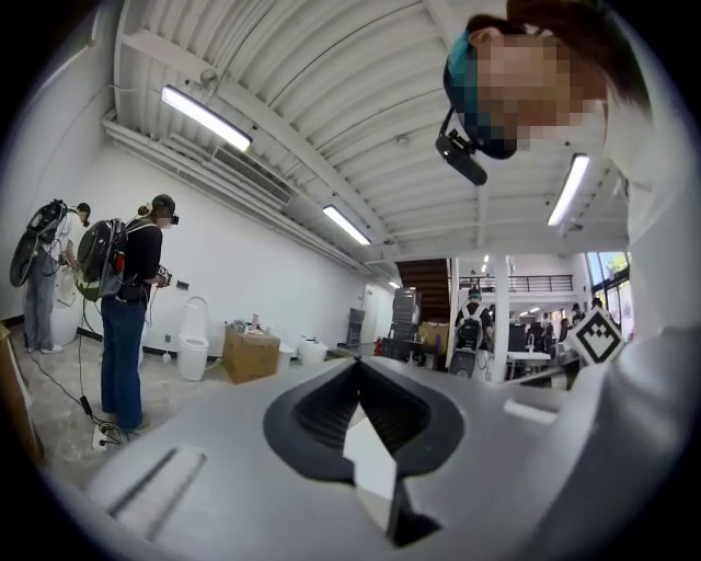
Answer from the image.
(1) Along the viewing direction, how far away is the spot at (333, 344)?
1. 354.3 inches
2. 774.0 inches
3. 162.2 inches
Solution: 3.
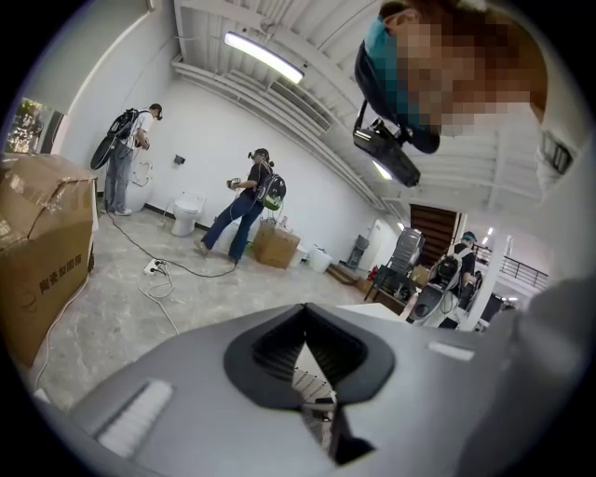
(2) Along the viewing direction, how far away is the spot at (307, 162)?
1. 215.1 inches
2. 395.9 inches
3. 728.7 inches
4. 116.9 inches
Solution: 4.
